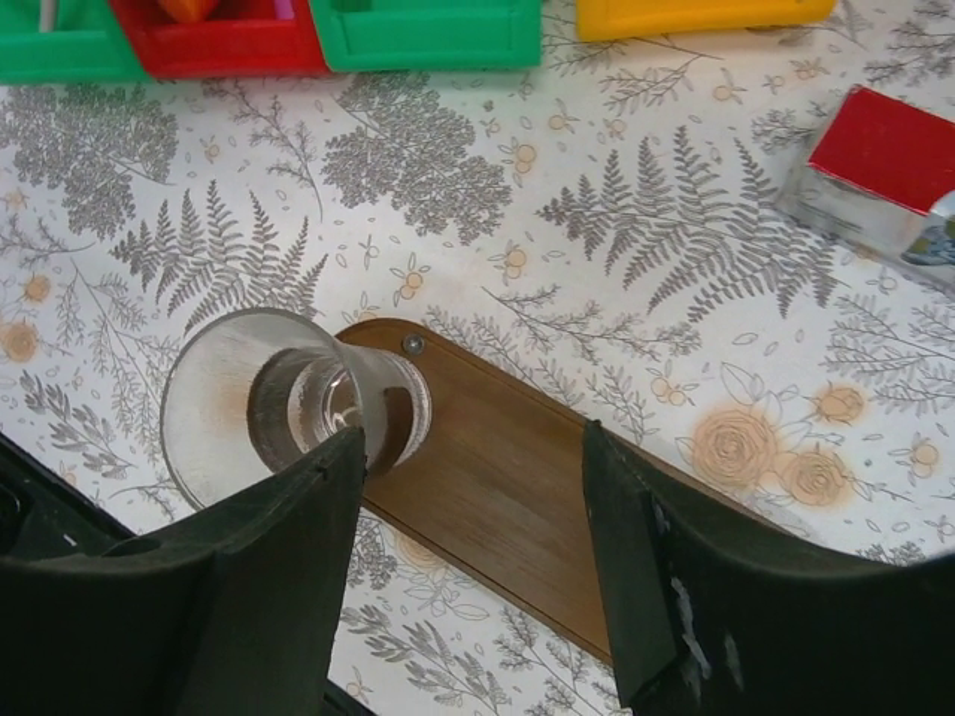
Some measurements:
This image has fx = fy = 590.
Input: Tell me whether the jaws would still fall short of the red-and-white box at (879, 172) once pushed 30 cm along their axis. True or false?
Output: false
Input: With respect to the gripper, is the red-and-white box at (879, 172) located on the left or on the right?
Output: right
